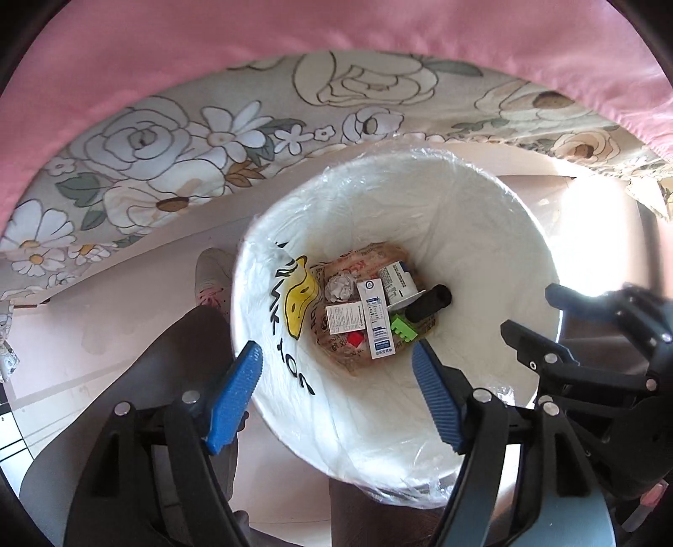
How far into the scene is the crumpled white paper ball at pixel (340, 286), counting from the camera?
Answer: Around 0.387 m.
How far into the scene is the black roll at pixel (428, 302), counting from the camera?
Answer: Around 0.357 m.
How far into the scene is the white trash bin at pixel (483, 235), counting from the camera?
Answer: Around 0.215 m.
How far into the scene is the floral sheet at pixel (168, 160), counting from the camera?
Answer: Around 0.105 m.
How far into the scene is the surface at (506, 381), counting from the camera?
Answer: Around 0.191 m.
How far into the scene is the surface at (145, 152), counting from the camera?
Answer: Around 0.090 m.
